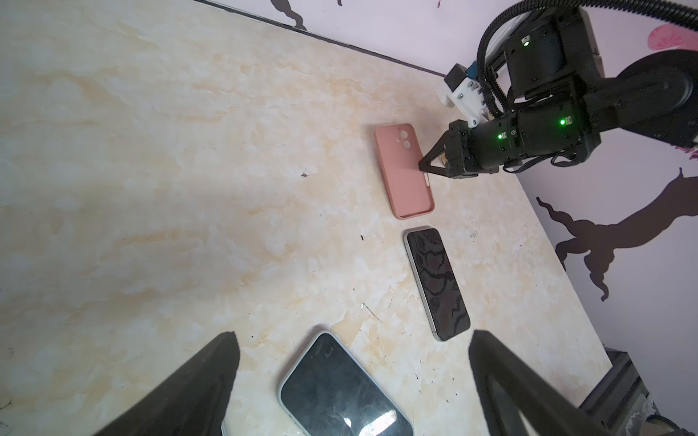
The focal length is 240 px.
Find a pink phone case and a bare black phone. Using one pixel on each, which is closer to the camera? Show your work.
Pink phone case: pixel (404, 178), depth ≈ 41.6 cm
Bare black phone: pixel (438, 283), depth ≈ 36.5 cm
Comparison: 36.5 < 41.6
Answer: bare black phone
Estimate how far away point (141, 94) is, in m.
0.285
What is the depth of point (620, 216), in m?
0.534
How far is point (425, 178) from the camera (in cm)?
44.0
